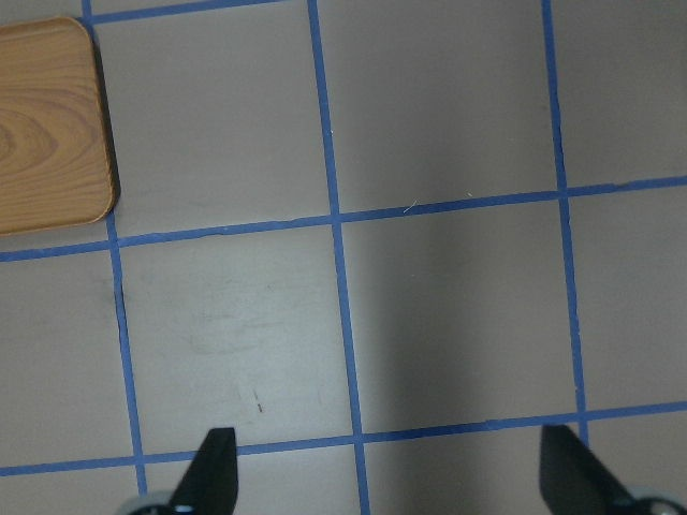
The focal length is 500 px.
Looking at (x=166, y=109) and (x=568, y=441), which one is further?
(x=166, y=109)

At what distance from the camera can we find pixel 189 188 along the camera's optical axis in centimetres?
53.2

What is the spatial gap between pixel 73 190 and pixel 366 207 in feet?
1.031

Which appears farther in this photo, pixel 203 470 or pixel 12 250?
pixel 12 250

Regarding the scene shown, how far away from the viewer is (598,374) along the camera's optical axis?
0.528 m

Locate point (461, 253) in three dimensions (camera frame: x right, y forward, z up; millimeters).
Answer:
(120, 527, 3)

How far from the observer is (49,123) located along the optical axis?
0.530 metres

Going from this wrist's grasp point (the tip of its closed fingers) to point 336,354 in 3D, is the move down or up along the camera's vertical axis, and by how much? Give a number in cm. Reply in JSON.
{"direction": "down", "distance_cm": 4.7}

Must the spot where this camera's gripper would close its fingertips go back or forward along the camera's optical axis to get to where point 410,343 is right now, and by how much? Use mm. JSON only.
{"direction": "forward", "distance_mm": 371}

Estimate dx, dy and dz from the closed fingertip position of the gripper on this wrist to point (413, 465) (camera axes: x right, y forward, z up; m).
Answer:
(0.059, 0.375, -0.167)

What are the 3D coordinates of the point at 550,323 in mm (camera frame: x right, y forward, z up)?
(215, 528, -71)

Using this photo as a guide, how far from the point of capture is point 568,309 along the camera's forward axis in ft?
1.728

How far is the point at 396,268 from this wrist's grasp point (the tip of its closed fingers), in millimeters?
374

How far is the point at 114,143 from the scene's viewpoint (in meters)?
0.531

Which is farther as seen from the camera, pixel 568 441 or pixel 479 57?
pixel 479 57

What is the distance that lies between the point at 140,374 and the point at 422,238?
1.113 ft

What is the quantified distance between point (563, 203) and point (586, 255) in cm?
6.1

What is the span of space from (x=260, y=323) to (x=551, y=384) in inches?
12.52

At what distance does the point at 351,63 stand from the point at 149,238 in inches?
11.22

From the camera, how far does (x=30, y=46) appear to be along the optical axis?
52.7 centimetres

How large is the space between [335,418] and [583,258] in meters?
0.315

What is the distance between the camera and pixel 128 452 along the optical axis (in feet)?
1.779

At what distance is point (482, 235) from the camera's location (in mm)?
526

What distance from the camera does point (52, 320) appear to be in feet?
1.769

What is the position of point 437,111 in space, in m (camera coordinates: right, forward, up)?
(0.094, 0.523, 0.154)
